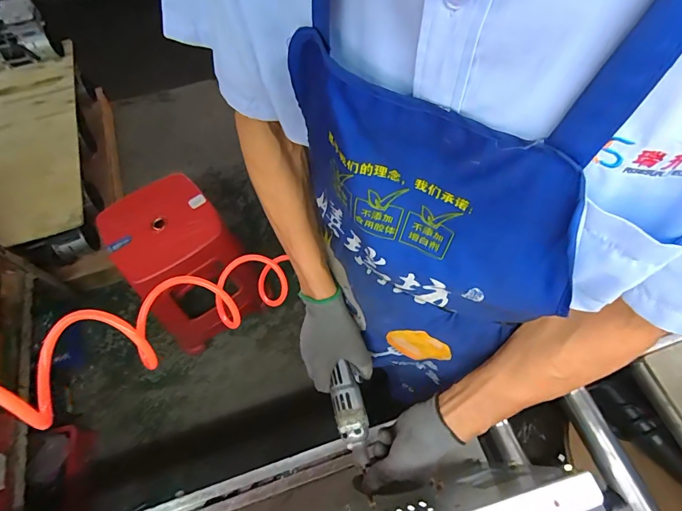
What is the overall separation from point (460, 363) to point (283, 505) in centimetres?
34.0

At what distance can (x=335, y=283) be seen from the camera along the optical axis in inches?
21.04

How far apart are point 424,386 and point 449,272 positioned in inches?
15.37

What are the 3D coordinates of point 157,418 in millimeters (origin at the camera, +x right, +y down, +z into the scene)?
(-618, 550, 1313)

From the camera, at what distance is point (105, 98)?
1.969 meters

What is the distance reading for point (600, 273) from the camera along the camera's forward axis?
25.5cm

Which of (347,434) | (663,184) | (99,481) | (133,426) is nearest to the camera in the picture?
(663,184)

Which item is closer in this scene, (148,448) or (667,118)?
(667,118)

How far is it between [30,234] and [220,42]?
1244mm

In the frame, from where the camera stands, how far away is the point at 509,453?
0.626 meters

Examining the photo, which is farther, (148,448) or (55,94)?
(55,94)

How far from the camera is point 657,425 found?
74.9 cm

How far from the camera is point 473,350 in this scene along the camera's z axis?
459mm

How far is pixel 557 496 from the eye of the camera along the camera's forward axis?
13.25 inches

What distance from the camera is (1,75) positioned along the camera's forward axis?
164.2 cm

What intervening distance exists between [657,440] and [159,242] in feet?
4.005

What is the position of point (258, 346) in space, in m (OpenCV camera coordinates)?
(-0.298, 0.329, 1.414)

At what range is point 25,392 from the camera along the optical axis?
1.040 metres

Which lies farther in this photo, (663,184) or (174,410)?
(174,410)

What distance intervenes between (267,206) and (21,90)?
177.8cm

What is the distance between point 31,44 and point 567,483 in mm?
2267

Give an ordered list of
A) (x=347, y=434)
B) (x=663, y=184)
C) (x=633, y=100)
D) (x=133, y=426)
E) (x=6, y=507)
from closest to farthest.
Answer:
(x=633, y=100) → (x=663, y=184) → (x=347, y=434) → (x=6, y=507) → (x=133, y=426)

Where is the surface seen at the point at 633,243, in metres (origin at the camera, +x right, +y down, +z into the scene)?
(0.160, -0.006, 0.213)
